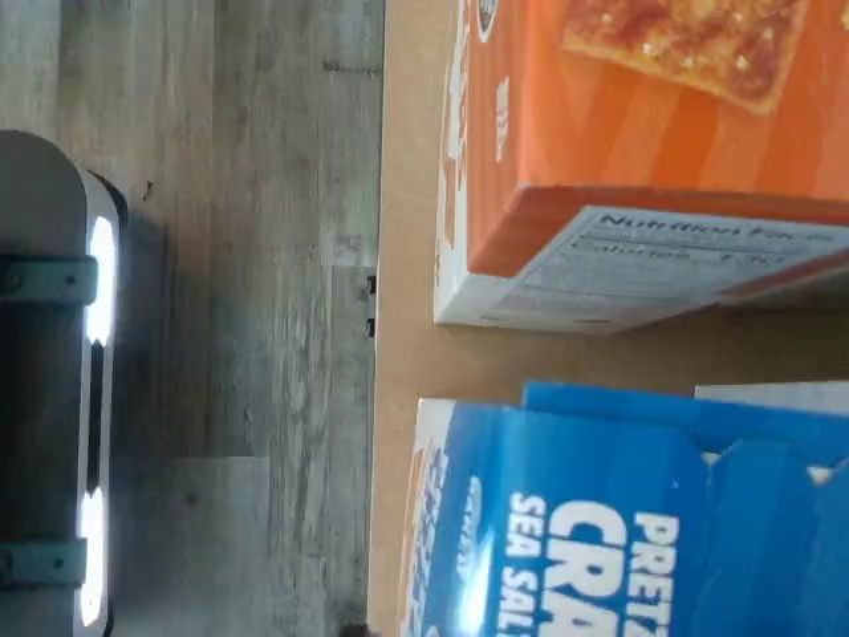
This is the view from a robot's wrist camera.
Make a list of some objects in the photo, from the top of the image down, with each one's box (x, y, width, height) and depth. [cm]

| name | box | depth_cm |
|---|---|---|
| orange cracker box | [435, 0, 414, 333] | 11.7 |
| blue pretzel cracker box | [398, 399, 451, 238] | 10.7 |

